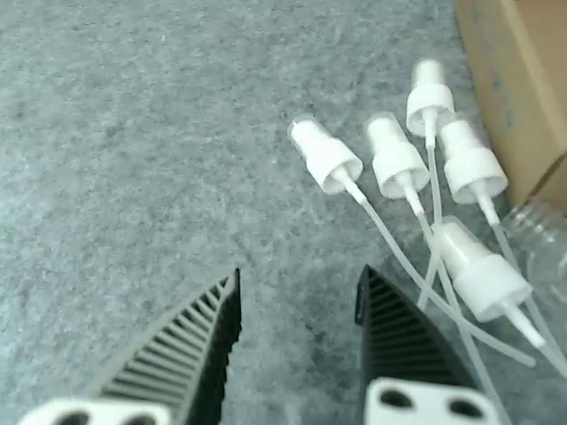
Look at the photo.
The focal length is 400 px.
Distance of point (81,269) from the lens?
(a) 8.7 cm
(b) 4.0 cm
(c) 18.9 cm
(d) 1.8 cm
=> (c) 18.9 cm
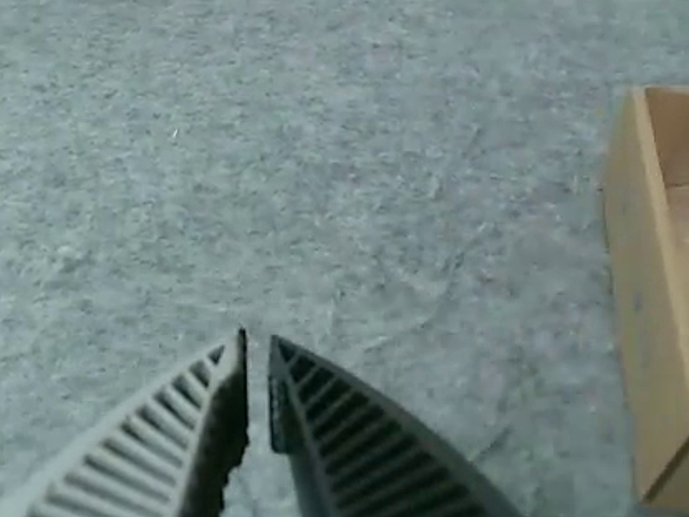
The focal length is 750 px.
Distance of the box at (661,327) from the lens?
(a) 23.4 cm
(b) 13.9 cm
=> (a) 23.4 cm
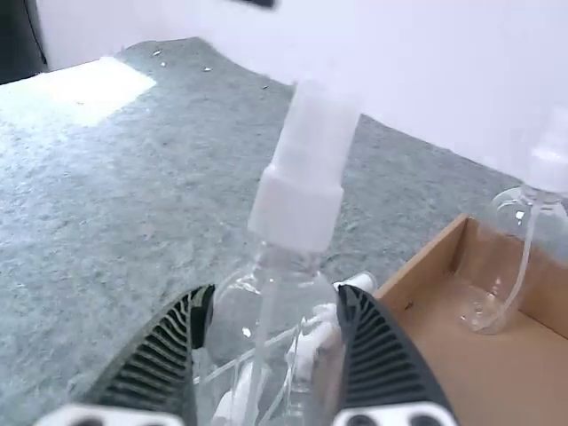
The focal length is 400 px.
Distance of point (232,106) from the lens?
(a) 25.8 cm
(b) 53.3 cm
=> (b) 53.3 cm
